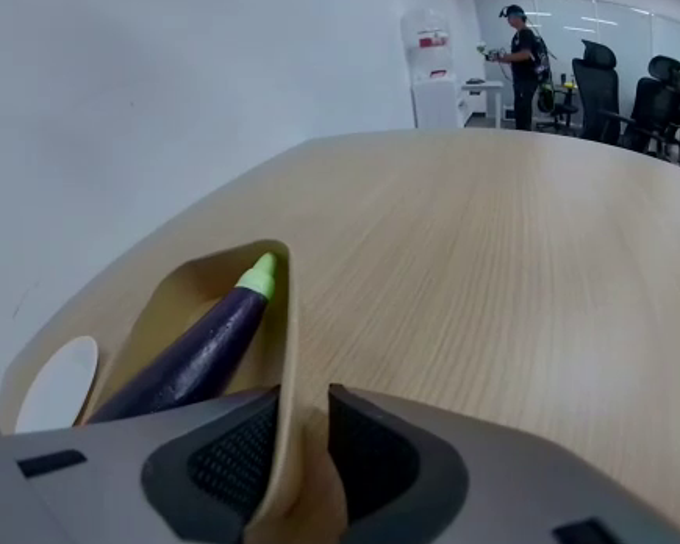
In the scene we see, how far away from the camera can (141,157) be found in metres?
0.34

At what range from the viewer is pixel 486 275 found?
0.504 feet

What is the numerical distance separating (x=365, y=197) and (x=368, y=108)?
92.5 centimetres

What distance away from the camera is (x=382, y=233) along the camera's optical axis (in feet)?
0.70

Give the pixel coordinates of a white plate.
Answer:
[61,382]

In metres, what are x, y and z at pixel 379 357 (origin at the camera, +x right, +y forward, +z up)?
(0.022, 0.128, -0.047)

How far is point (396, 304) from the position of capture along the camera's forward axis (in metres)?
0.15

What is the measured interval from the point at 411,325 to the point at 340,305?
5.0 centimetres

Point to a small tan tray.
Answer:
(285, 319)

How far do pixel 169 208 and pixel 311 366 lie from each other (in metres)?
0.49

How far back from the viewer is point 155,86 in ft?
1.03

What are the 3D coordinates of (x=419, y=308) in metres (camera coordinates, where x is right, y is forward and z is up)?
(0.050, 0.146, -0.023)

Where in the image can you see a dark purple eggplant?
(196, 343)

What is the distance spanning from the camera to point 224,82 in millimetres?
428

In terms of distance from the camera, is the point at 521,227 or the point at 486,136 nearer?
the point at 521,227

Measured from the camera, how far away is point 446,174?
0.29 m

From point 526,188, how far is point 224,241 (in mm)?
368

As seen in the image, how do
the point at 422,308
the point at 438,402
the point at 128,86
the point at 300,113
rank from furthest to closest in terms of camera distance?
the point at 300,113
the point at 128,86
the point at 422,308
the point at 438,402

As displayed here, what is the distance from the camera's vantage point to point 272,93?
0.55 meters

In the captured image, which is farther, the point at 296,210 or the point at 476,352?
the point at 296,210
